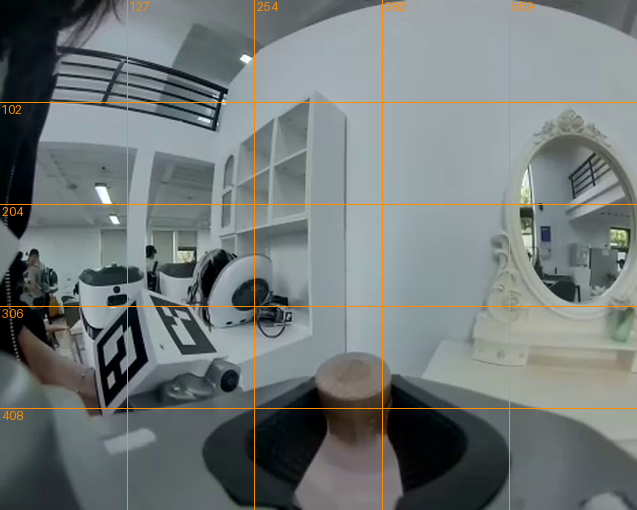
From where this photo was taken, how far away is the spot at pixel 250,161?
~135.3 centimetres
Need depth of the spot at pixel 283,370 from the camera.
~75.9 centimetres
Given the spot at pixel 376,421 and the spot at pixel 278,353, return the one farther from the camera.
The spot at pixel 278,353
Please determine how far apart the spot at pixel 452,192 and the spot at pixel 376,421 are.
~81.7 centimetres
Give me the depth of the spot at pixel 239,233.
~126.8 centimetres
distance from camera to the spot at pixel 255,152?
~137.4 centimetres
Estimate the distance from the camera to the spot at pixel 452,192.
~66.3 centimetres
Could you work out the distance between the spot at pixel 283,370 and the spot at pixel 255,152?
~134.9 centimetres
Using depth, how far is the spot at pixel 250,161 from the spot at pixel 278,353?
~121.4 centimetres
